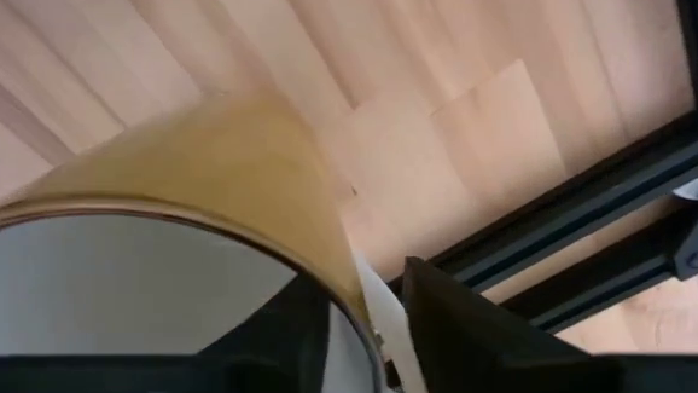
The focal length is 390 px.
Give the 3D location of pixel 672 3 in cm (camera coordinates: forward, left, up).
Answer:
(17.4, -13.8, 8.2)

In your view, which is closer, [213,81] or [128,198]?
[128,198]

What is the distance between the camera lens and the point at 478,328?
0.067 m

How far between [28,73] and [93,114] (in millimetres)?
27

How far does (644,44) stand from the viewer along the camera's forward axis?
0.178 metres

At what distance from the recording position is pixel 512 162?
20.1cm

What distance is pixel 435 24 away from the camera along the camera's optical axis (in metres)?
0.167

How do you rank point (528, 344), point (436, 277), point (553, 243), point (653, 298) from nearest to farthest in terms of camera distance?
point (528, 344), point (436, 277), point (553, 243), point (653, 298)

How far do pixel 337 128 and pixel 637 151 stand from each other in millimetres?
146

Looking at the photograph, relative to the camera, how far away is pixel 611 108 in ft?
0.625

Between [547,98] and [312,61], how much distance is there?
11.1 centimetres

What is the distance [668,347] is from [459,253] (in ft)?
0.616

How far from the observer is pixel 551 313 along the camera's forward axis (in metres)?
0.224

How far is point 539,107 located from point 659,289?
0.155m

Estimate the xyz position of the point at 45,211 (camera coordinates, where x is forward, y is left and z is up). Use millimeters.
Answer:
(61, 49, -2)

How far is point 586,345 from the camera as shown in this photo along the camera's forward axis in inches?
10.32

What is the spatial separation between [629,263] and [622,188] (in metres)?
0.055

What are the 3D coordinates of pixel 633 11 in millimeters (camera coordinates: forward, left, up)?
(171, -120, 78)

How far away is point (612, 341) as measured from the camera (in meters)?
0.263

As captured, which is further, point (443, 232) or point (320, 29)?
point (443, 232)

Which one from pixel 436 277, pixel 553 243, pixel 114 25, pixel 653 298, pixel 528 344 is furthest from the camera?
pixel 653 298

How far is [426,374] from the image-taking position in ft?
0.288

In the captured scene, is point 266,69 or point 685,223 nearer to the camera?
point 266,69
